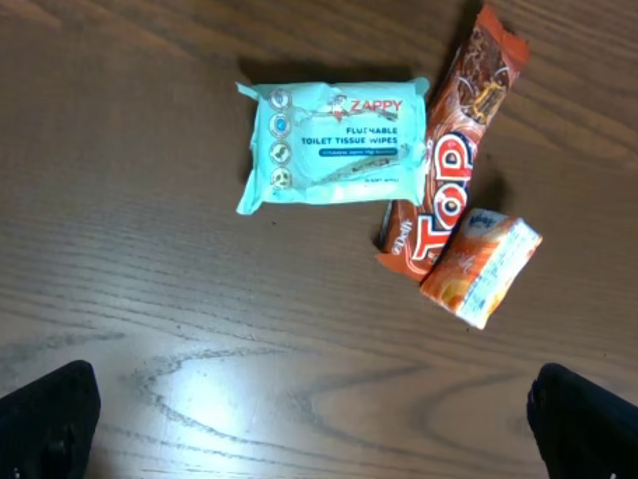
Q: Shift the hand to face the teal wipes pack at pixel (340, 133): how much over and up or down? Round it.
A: right 0.02 meters and up 0.00 meters
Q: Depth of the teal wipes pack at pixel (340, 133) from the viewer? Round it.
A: 0.27 meters
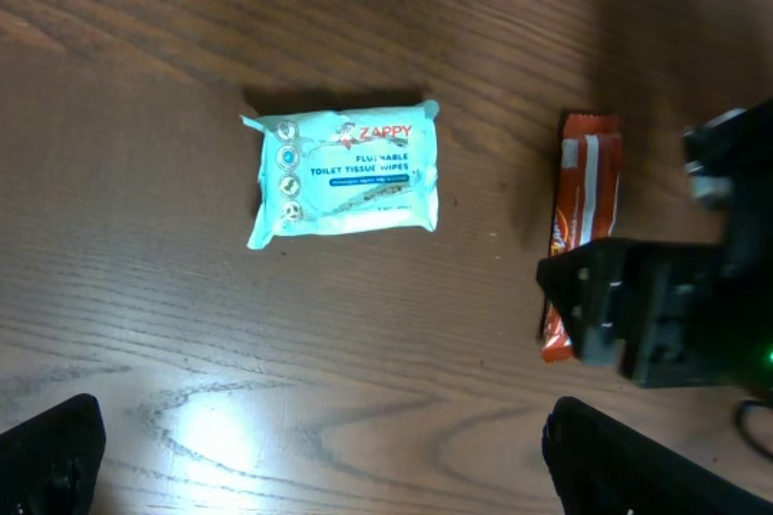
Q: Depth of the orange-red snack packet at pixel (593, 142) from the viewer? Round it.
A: 0.34 meters
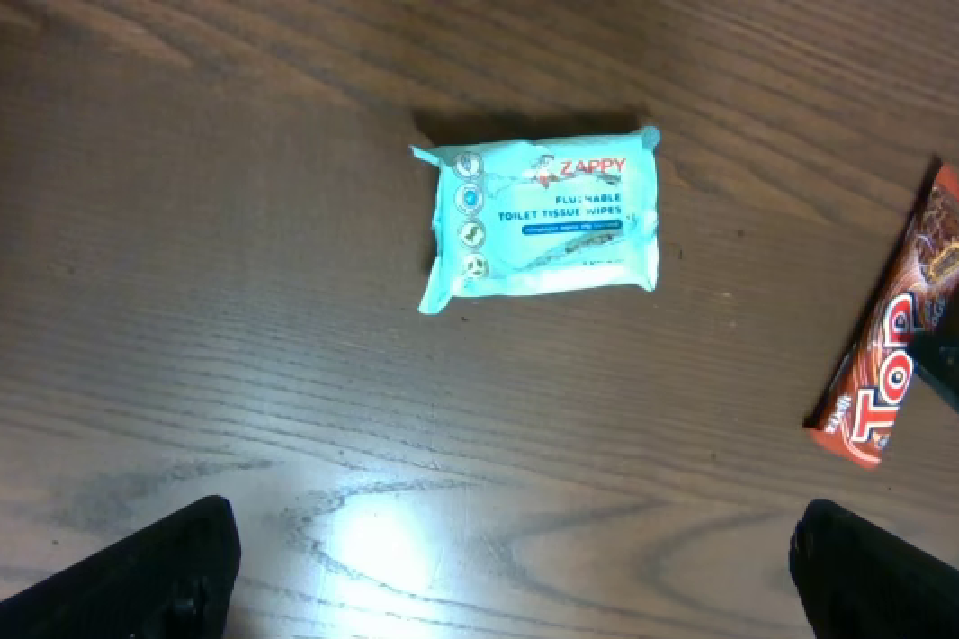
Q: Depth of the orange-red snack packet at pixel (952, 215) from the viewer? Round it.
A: 0.36 meters
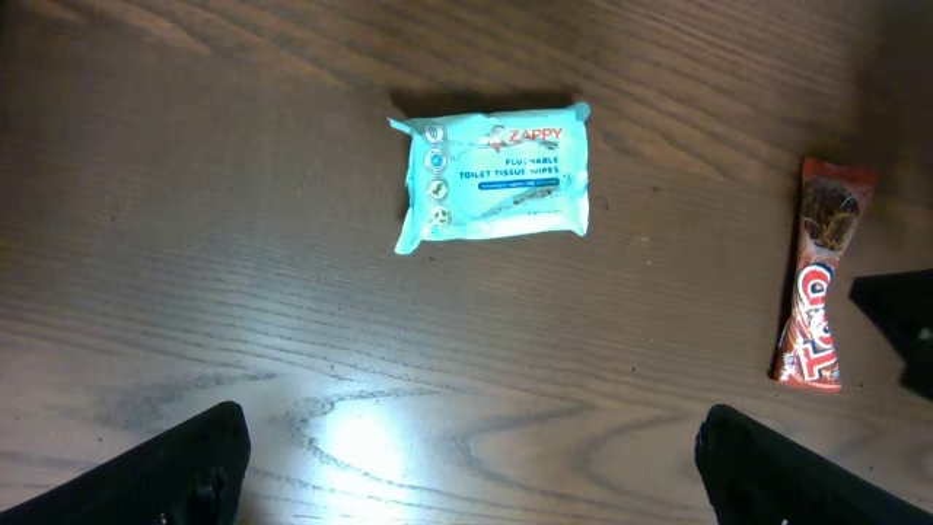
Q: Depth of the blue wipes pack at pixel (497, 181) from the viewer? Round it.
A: 0.27 meters
